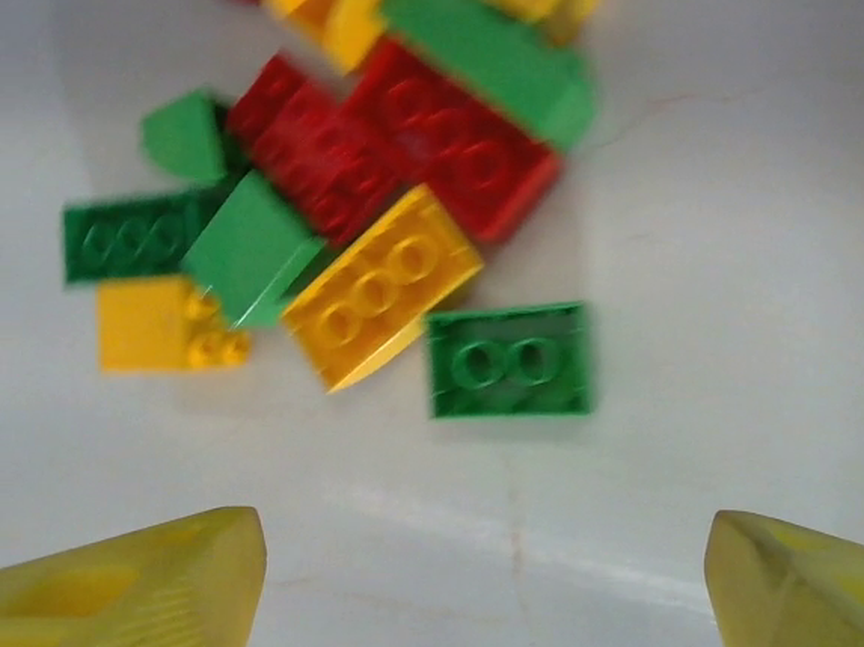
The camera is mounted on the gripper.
If a person has spotted the yellow brick located at (358, 314), is looking rightward in the picture the right advice for finding the green brick located at (516, 362)?
Options: no | yes
-> yes
Sweeping across the picture rightward, which of the green brick located at (516, 362) or the yellow brick located at (358, 314) gets touched last?
Options: the green brick | the yellow brick
-> the green brick
